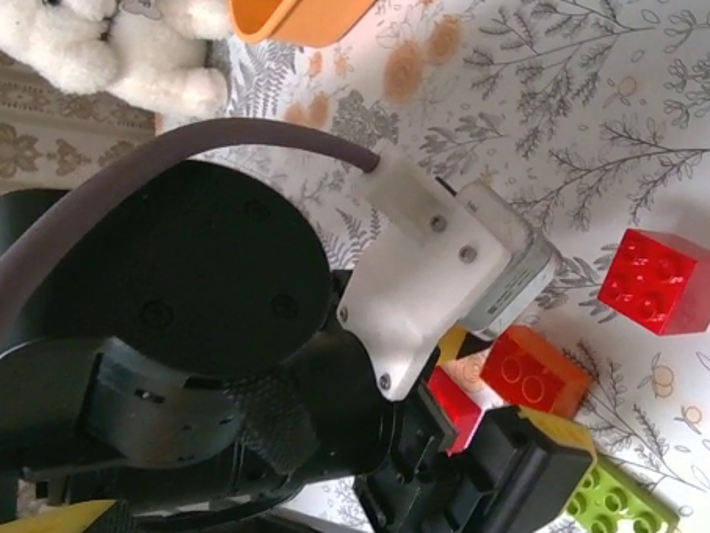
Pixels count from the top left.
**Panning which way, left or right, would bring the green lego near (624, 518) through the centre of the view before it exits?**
right

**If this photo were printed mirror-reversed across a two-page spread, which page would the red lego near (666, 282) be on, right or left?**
left

